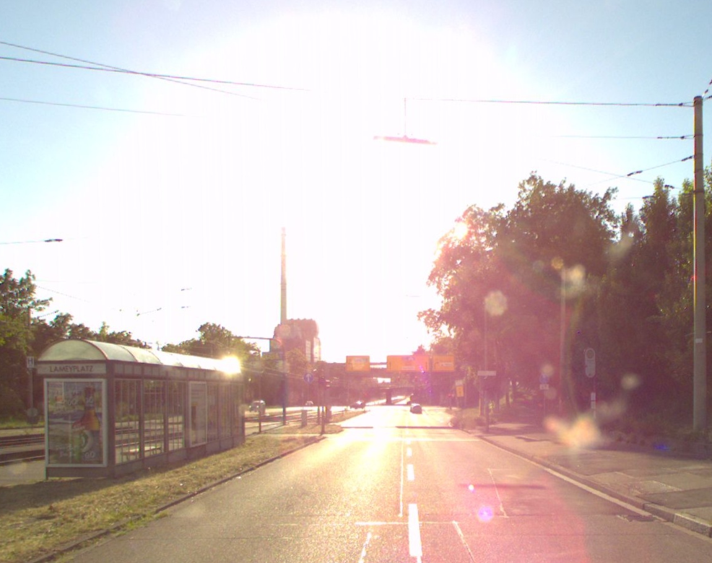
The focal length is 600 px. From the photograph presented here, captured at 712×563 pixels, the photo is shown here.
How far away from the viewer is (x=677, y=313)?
58.0 feet

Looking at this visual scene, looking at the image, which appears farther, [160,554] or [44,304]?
[44,304]

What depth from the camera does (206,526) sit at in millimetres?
7416

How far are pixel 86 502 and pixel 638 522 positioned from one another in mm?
8325

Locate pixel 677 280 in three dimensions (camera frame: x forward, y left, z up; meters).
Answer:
(19.81, -11.12, 0.08)

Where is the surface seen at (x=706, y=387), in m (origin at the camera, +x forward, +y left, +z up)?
(16.77, -10.67, -3.06)

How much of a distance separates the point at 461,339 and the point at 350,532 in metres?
69.5

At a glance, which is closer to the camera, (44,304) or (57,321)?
(44,304)

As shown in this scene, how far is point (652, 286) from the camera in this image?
22.3m

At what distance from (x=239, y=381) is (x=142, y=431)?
7555 mm

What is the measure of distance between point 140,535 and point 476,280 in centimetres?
5105

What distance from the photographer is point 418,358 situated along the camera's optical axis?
61.5 meters

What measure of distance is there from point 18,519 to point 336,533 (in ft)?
14.9

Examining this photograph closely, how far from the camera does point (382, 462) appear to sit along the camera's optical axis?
15.3 meters

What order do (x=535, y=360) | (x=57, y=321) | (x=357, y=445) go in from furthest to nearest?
(x=57, y=321) > (x=535, y=360) > (x=357, y=445)

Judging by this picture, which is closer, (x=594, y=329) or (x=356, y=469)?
(x=356, y=469)

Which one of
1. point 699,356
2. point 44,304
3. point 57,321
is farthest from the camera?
point 57,321

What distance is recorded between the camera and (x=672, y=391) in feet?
73.2

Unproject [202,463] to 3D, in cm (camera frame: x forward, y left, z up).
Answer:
(1507, 377, -453)

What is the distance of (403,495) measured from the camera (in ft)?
31.0

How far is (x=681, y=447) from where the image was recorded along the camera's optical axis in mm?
14261

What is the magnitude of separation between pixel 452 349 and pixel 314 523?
67903 millimetres

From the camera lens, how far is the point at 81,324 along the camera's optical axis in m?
71.1
